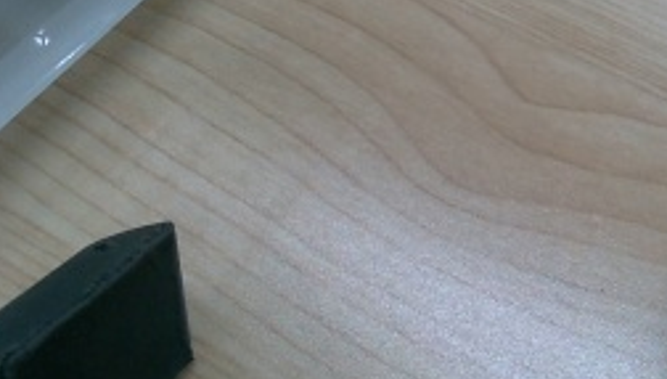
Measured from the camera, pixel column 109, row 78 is 15.8cm away.
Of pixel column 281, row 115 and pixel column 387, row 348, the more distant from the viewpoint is pixel column 281, row 115.
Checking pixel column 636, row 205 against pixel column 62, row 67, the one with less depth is pixel column 636, row 205.
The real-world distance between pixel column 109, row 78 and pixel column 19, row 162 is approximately 3.0cm.
